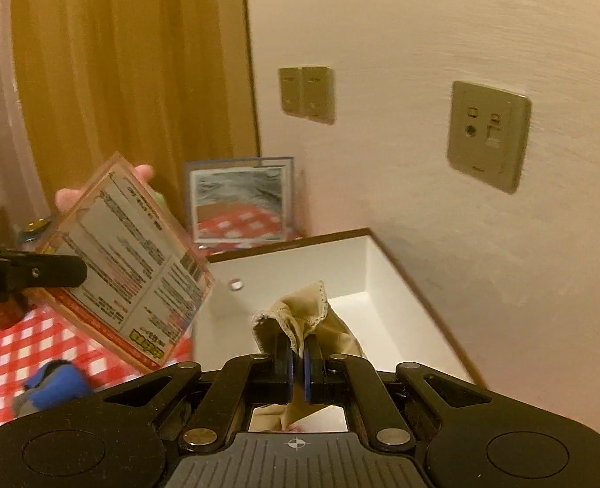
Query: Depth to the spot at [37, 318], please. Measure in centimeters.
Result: 48.6
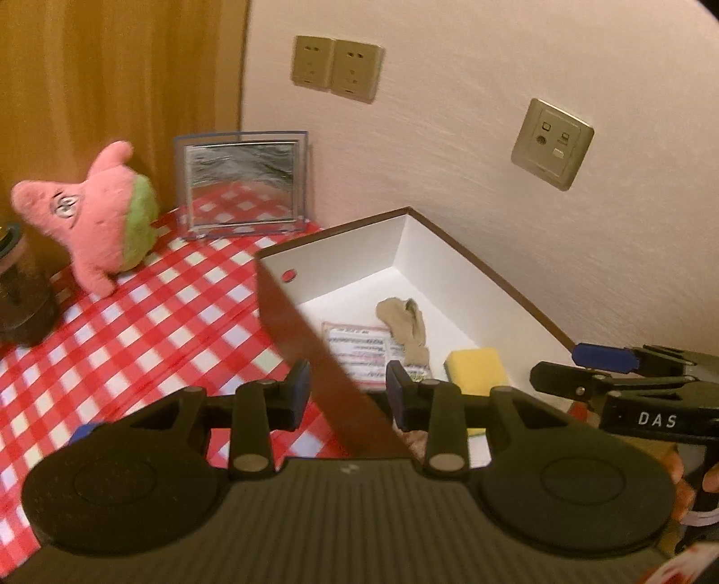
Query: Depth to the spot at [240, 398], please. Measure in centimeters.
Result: 8.9
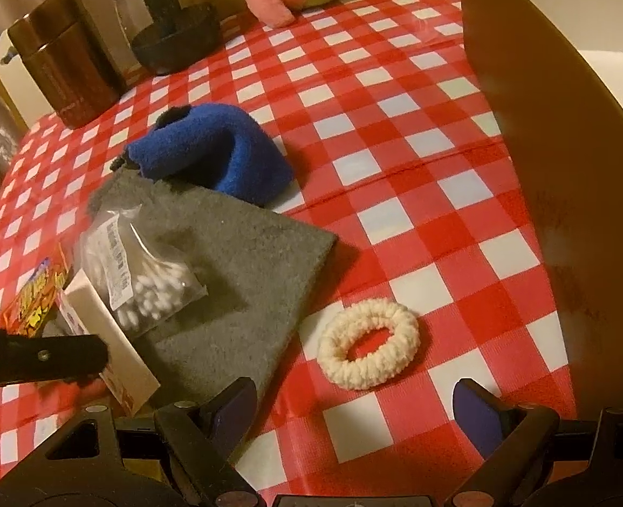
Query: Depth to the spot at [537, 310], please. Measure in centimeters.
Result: 17.7
